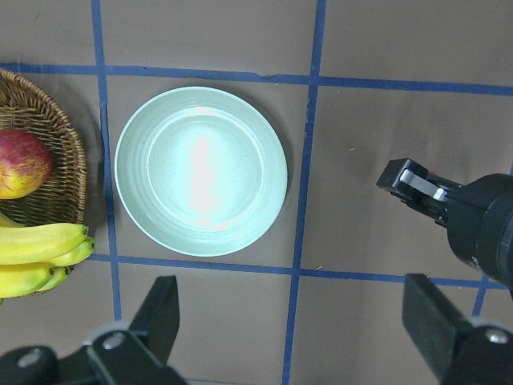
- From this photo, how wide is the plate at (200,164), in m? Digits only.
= 0.195
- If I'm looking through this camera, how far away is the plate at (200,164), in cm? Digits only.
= 43.8
